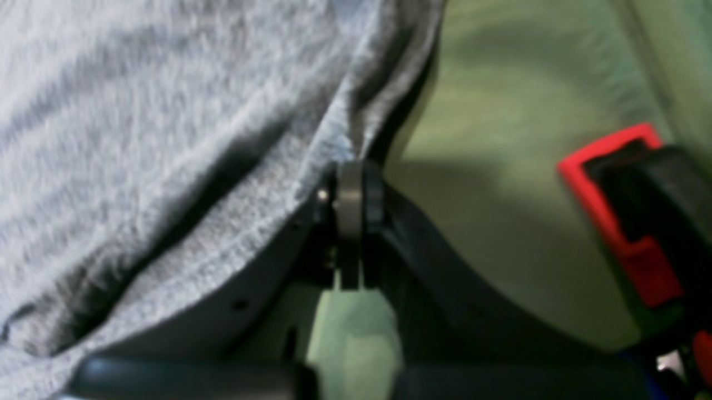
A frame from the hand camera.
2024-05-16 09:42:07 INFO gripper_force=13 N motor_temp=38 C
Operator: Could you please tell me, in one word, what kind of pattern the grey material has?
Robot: Heathered
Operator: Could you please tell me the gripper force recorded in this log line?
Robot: The recorded gripper force is 13 N.
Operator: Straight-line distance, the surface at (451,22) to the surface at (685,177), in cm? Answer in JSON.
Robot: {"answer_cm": 10.4}
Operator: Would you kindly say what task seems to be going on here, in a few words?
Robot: Handling a piece of fabric
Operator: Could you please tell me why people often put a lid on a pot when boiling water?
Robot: A lid keeps heat and steam in, so the water boils sooner.
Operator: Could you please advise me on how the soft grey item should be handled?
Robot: Grip it gently near an edge and move it slowly so it doesn't bunch up or snag.
